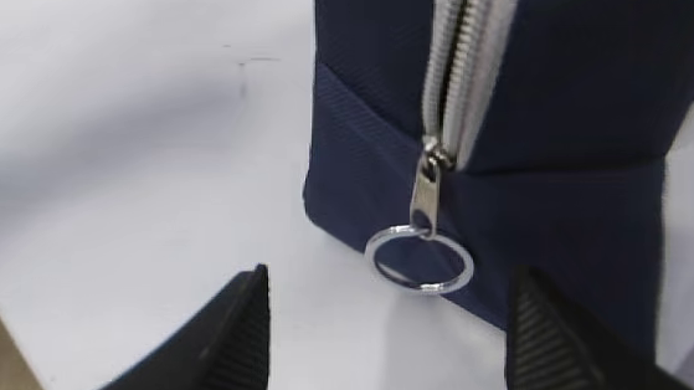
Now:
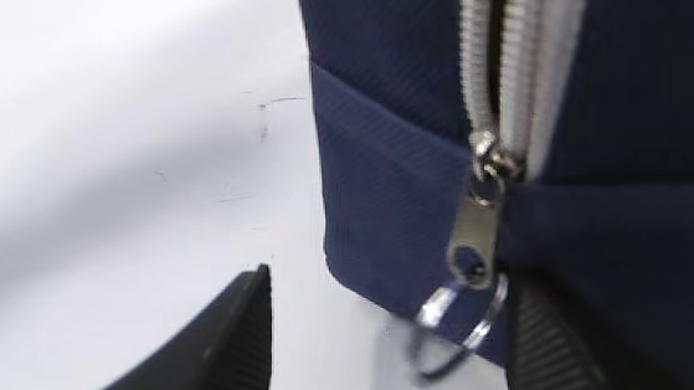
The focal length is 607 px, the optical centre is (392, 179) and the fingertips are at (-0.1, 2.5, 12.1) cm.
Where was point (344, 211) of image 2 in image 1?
[326, 172]
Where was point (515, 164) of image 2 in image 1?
[449, 160]
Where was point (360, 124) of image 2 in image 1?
[347, 113]
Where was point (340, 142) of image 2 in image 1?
[330, 123]
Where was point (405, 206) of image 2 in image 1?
[372, 177]
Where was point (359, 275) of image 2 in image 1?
[330, 218]
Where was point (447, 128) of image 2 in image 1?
[408, 127]
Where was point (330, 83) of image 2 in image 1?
[330, 79]
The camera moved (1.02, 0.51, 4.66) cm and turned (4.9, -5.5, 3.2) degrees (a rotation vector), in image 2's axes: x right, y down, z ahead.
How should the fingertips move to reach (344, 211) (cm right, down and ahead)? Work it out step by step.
Same point in image 1: (326, 172)
Lens distortion: small
With the camera's turn undone = (326, 172) rotated by (-4.9, 5.5, -3.2) degrees = (386, 226)
Disparity in x = 386 - 344 = 42 px
Pixels from centre = 386 - 392 = -6 px
Depth = (focal length · move right - pixels from centre · move ahead) / disparity = (607 · 1.02 - (-6) · 4.66) / 42 = (619.14 - (-27.96)) / 42 = 647.1 / 42 = 15.4 cm
Right of the camera = (x - centre x) · depth / focal length = (344 - 392) · 15.4 / 607 = -1.2 cm
Down from the camera = (y - centre y) · depth / focal length = (211 - 179) · 15.4 / 607 = 0.8 cm
From the fingertips = (right, down, depth) - fingertips = (-1.2, 0.8, 15.4) - (-0.1, 2.5, 12.1) = (-1.1, -1.7, 3.3) cm
Would the fingertips close on that exact spot? no
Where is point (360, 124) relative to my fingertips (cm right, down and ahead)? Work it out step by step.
Same point in image 1: (347, 113)
Lens distortion: small
With the camera's turn undone = (347, 113) rotated by (-4.9, 5.5, -3.2) degrees = (403, 166)
Disparity in x = 403 - 360 = 43 px
Pixels from centre = 403 - 392 = 11 px
Depth = (focal length · move right - pixels from centre · move ahead) / disparity = (607 · 1.02 - 11 · 4.66) / 43 = (619.14 - 51.26) / 43 = 567.88 / 43 = 13.2 cm
Right of the camera = (x - centre x) · depth / focal length = (360 - 392) · 13.2 / 607 = -0.7 cm
Down from the camera = (y - centre y) · depth / focal length = (124 - 179) · 13.2 / 607 = -1.2 cm
From the fingertips = (right, down, depth) - fingertips = (-0.7, -1.2, 13.2) - (-0.1, 2.5, 12.1) = (-0.6, -3.7, 1.1) cm
Would the fingertips close on that exact spot? no
